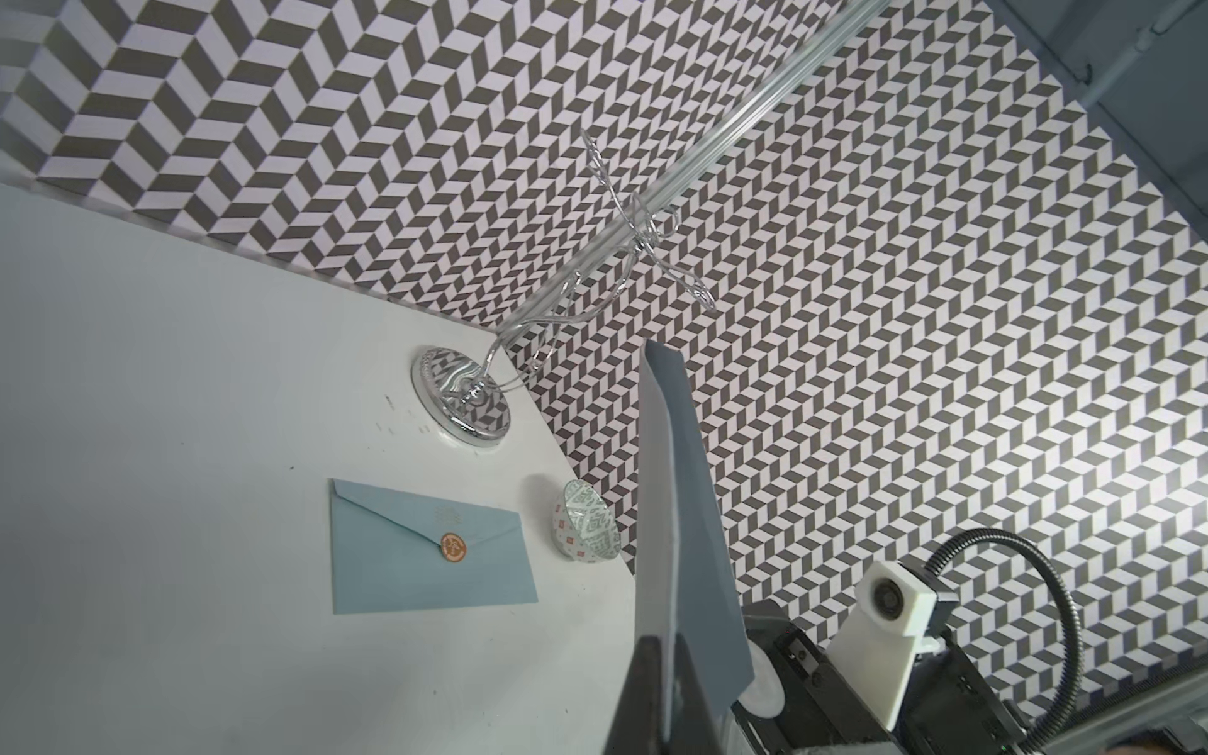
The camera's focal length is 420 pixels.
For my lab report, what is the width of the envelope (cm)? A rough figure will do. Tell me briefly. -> Just about 11 cm.
